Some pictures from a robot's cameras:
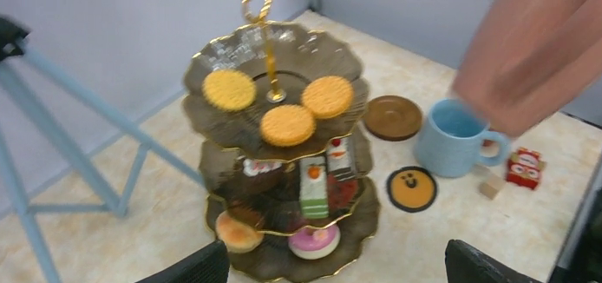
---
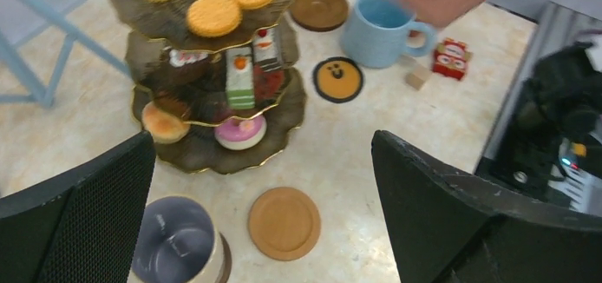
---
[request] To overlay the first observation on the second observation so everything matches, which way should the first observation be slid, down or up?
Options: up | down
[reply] up
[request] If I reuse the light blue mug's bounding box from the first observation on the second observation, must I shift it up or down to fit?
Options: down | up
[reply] up
